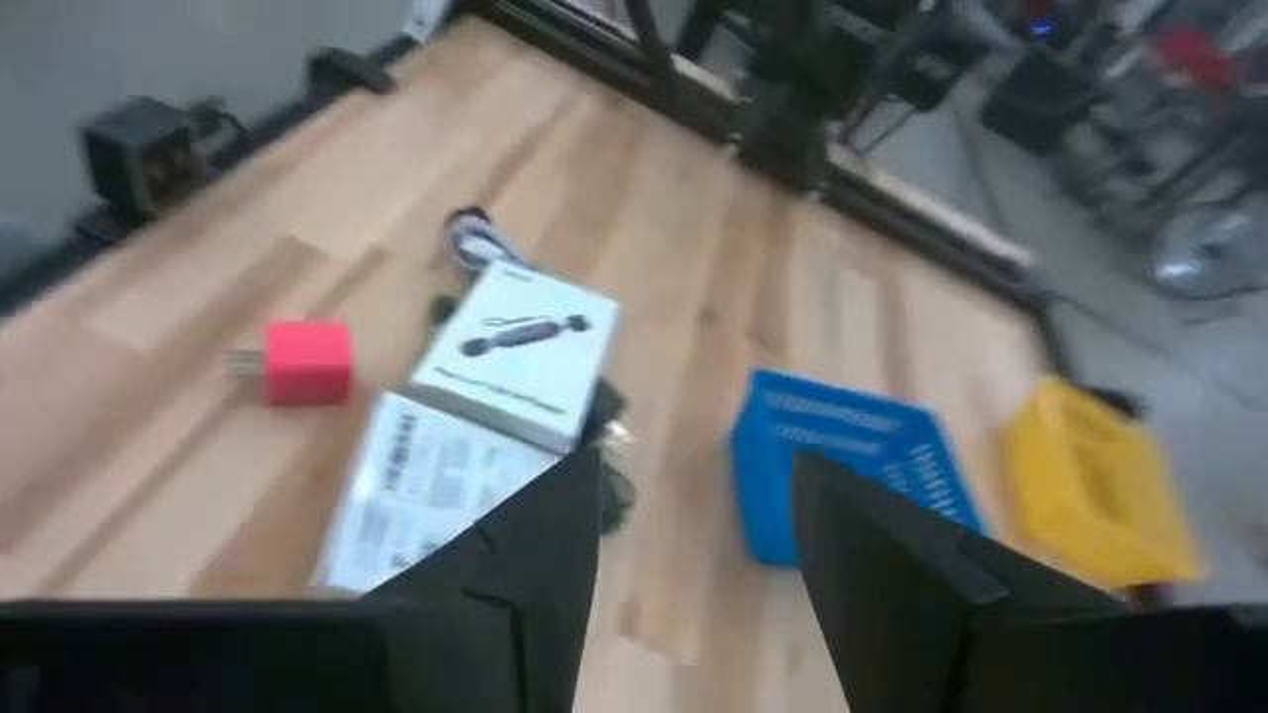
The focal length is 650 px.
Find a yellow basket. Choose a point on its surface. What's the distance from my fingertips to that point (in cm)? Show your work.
Where the fingertips would meet: pixel (697, 470), depth ≈ 10.9 cm
Yellow basket: pixel (1138, 543), depth ≈ 45.2 cm
Forward = object depth - fingertip depth = 45.2 - 10.9 = 34.3 cm
Right of the fingertips ≈ 34.6 cm
Down from the fingertips ≈ 11.1 cm
Straight-line distance = sqrt(forward^2 + right^2 + down^2) = sqrt(34.3^2 + 34.6^2 + 11.1^2) = 50.0 cm
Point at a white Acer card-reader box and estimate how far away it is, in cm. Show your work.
Position in the image: (508, 369)
Opposite edges: (445, 323), (596, 380)
Size in pixels = sqrt((596 - 445)^2 + (380 - 323)^2) = 161 px
Real size ≈ 8.6 cm
Distance from the camera = focal length * real size / size in pixels = 650 * 8.6 / 161 = 34.7 cm
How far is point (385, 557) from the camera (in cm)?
25.8
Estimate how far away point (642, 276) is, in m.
0.51
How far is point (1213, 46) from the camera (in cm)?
369.4
